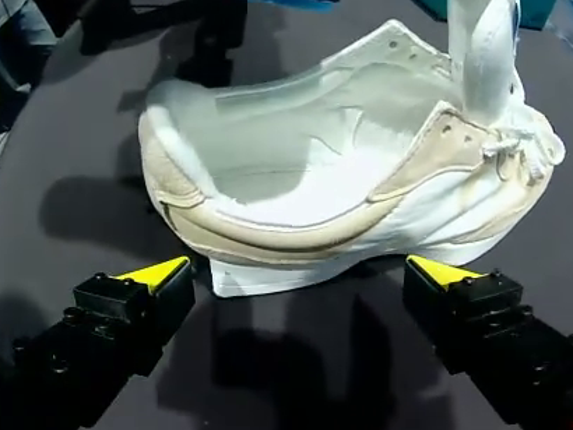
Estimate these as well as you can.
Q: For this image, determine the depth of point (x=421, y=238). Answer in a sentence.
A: Point (x=421, y=238) sits about 5.4 inches away.
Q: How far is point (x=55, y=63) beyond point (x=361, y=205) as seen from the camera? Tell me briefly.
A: By about 7.7 inches.
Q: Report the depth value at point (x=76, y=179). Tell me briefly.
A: Estimated at 8.6 inches.
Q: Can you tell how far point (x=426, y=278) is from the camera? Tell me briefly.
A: Looks like 3.7 inches.
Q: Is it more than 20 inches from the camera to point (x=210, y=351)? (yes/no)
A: no
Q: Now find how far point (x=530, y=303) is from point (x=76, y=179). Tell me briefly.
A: Estimated: 15.2 inches.
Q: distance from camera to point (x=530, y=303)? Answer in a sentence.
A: It's about 6.3 inches away.
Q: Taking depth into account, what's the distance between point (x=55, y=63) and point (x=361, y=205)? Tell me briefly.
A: Approximately 18.8 inches.
